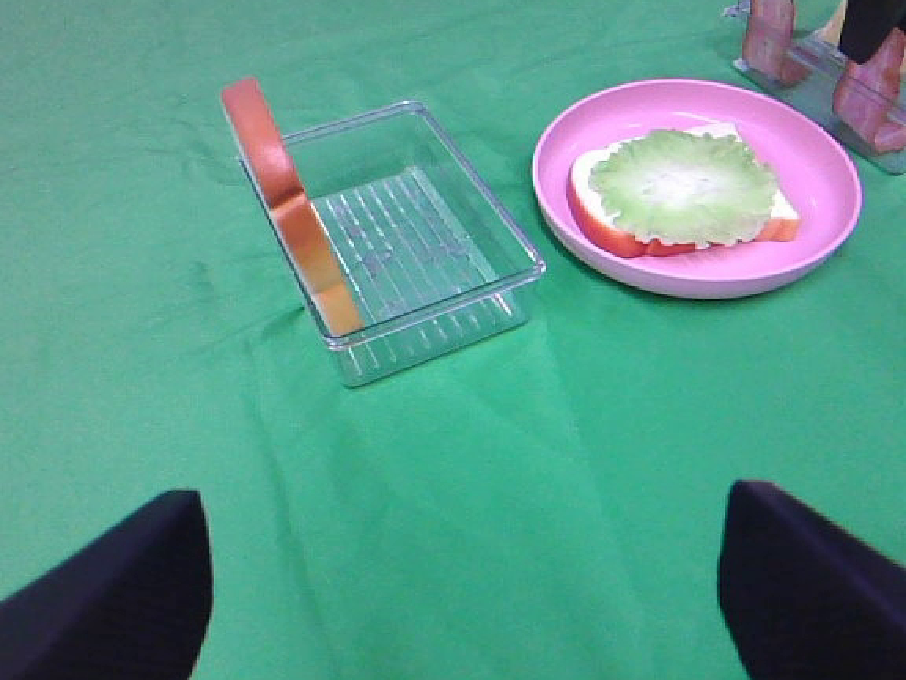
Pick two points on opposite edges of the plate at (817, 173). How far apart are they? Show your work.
Real span ~ 20.8 cm
Opposite edges: (531, 172), (860, 205)
Span in the image = sqrt((860 - 531)**2 + (205 - 172)**2) = 331 px
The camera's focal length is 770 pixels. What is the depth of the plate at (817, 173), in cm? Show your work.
Distance from the camera = focal length * real span / span in the image = 770 * 20.8 / 331 = 48.4 cm
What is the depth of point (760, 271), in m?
0.490
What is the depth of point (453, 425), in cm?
42.7
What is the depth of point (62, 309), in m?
0.493
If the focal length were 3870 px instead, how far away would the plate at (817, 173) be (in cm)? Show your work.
Distance from the camera = focal length * real span / span in the image = 3870 * 20.8 / 331 = 243.2 cm
